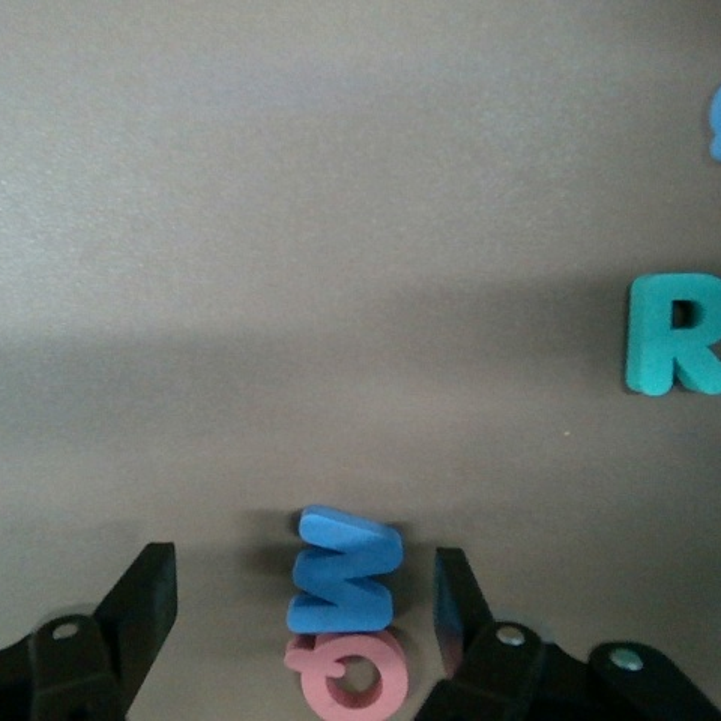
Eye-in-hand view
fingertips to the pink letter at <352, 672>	44 mm.
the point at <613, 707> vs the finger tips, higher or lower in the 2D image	Lower.
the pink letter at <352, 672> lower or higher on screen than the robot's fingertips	Lower.
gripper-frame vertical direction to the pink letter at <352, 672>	Down.
